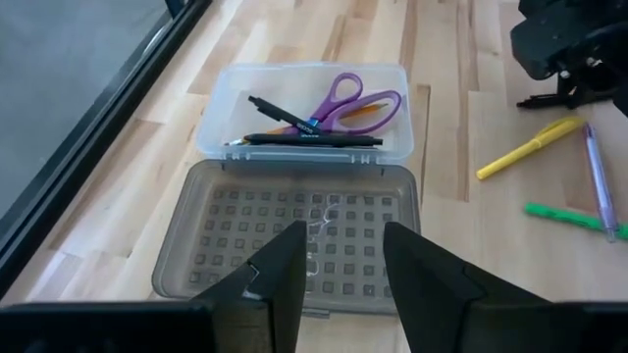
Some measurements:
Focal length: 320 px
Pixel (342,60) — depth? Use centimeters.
approximately 42.4 centimeters

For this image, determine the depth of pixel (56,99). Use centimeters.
approximately 166.5 centimeters

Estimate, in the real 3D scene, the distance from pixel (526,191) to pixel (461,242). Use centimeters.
approximately 8.8 centimeters

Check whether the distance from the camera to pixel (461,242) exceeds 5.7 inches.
yes

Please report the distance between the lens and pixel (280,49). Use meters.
approximately 0.445 meters

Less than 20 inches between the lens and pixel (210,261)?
yes

